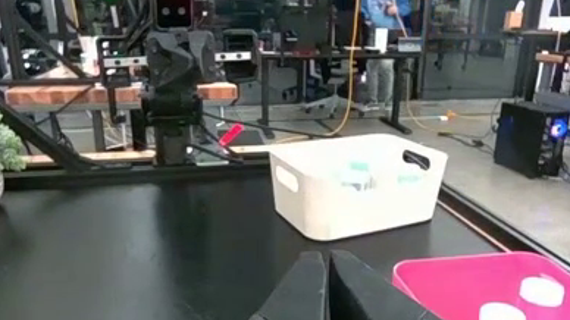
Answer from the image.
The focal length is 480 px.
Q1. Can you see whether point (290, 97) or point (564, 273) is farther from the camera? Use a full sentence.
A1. Out of point (290, 97) and point (564, 273), the one further from the camera is point (290, 97).

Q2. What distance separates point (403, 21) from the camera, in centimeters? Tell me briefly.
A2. Point (403, 21) lies at roughly 463.8 centimeters from the camera.

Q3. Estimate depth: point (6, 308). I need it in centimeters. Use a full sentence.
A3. As far as I can tell, point (6, 308) is 40.4 centimeters from the camera.

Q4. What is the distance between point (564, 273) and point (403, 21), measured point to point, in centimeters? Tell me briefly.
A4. Point (564, 273) and point (403, 21) sit about 462.1 centimeters from each other.

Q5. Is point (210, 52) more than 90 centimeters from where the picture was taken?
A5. No

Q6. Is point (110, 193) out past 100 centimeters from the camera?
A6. No

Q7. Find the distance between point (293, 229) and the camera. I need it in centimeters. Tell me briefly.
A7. The camera is separated from point (293, 229) by 56.9 centimeters.

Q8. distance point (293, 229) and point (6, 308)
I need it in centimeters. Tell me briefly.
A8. Point (293, 229) and point (6, 308) sit about 30.4 centimeters from each other.

